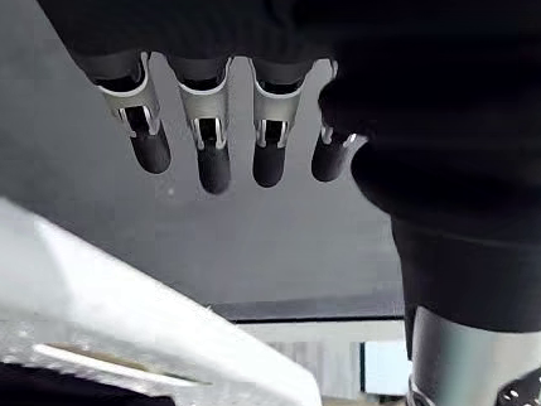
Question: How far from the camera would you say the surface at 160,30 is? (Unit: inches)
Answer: Close to 3.1 inches.

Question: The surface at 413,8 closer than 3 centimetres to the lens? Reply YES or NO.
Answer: NO

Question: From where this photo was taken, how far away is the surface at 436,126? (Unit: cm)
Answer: 5.6 centimetres.

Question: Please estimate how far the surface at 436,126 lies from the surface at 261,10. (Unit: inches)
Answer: 1.4 inches or so.

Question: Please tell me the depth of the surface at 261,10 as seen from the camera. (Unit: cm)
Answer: Roughly 6.6 centimetres from the viewpoint.

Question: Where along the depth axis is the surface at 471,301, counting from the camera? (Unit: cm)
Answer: 8.0 centimetres, roughly.

